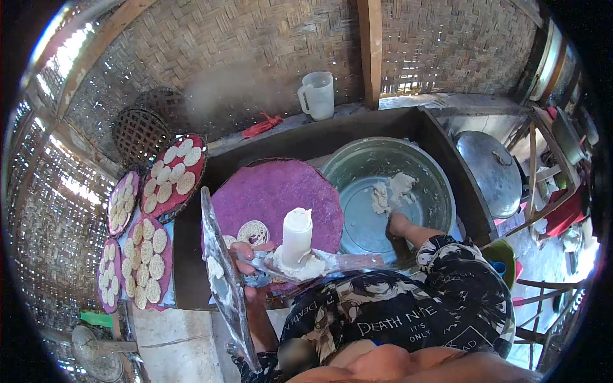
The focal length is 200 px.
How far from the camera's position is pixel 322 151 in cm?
79.5

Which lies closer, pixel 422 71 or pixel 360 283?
pixel 360 283

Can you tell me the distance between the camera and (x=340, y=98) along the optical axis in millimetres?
765

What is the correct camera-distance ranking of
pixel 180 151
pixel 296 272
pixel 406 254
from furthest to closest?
pixel 180 151 → pixel 406 254 → pixel 296 272

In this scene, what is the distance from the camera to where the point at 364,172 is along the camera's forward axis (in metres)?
0.69

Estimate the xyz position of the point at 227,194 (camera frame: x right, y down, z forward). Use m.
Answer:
(-0.233, 0.005, 0.544)

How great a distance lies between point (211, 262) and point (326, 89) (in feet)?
2.11

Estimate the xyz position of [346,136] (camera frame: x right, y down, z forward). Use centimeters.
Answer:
(16.2, -22.9, 76.5)

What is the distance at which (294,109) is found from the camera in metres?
0.79

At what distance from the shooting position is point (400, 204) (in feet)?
2.11

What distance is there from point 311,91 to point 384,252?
23.63 inches

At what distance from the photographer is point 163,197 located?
54.8 centimetres

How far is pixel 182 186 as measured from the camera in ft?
1.79

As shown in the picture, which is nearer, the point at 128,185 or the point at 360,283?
the point at 360,283

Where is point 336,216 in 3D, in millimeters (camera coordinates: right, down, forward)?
(69, 54, 447)

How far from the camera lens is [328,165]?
1.910 feet

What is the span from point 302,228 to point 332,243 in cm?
23.6

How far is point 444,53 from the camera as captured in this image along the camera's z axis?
539 mm

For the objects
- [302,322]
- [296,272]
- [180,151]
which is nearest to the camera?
[296,272]

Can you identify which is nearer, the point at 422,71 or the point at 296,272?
the point at 296,272

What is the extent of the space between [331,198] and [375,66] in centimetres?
48.0

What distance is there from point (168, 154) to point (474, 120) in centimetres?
153.9

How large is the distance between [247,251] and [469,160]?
2.707 feet
